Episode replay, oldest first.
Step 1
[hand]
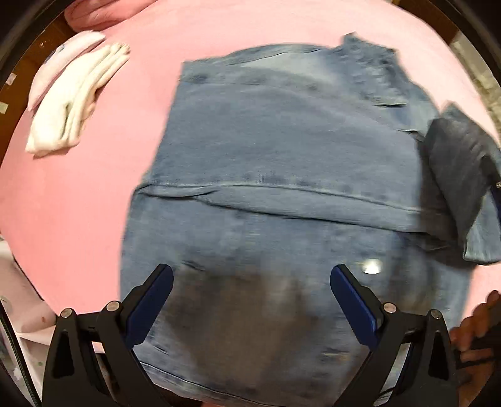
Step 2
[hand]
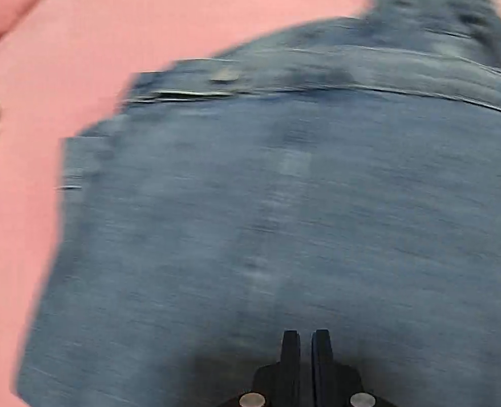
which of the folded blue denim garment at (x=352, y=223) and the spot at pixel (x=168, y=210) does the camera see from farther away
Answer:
The spot at pixel (x=168, y=210).
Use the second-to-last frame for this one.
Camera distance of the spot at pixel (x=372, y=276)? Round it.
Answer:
I'd estimate 16 centimetres.
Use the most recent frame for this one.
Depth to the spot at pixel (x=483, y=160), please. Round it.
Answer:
12 centimetres.
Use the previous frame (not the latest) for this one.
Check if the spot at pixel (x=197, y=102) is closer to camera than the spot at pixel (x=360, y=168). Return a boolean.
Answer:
False
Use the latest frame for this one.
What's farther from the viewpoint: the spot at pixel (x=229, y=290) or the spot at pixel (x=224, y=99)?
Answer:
The spot at pixel (x=224, y=99).
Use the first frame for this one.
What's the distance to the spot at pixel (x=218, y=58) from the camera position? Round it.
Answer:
Close to 22 centimetres.
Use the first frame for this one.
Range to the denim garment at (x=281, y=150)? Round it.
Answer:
19 centimetres, roughly.
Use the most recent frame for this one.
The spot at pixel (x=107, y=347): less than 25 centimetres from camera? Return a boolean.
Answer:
True
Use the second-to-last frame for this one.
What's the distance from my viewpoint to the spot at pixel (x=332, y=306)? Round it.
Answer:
Estimated at 16 centimetres.
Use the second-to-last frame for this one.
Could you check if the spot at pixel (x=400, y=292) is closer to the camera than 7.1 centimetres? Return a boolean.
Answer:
False
